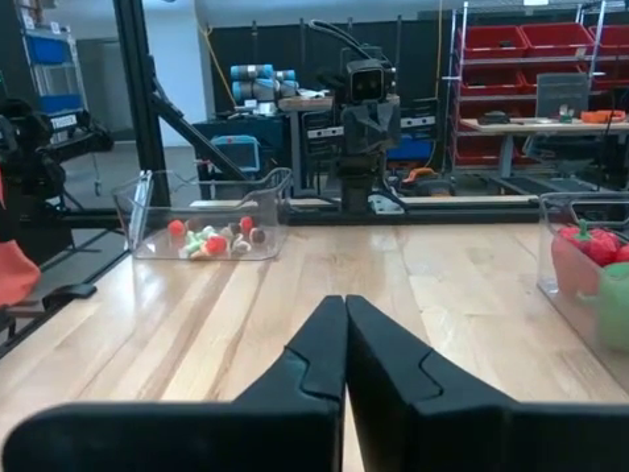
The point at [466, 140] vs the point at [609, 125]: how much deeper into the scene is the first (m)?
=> Roughly 0.77 meters farther from the camera.
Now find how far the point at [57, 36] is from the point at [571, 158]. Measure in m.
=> 5.07 meters
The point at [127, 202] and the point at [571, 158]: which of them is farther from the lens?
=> Looks like the point at [571, 158].
